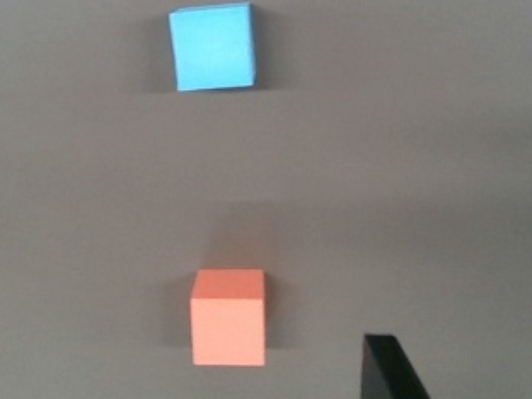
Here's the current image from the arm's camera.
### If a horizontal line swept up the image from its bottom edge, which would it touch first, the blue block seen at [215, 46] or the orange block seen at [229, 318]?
The orange block

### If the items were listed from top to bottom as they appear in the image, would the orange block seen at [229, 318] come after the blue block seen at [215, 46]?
Yes

